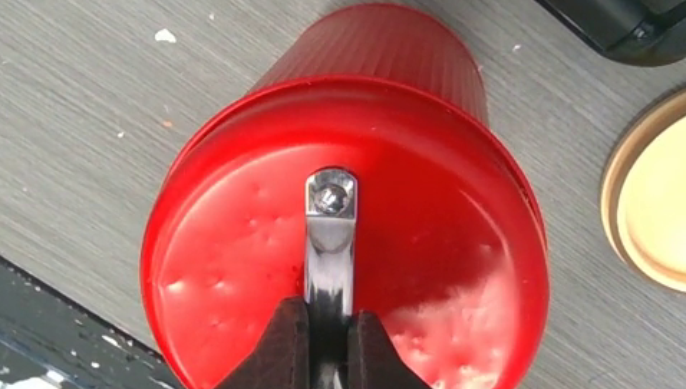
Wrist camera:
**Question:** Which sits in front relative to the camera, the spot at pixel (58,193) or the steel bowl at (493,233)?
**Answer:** I can't see the steel bowl here.

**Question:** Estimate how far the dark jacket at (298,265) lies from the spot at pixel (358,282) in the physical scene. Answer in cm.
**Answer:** This photo doesn't show any dark jacket.

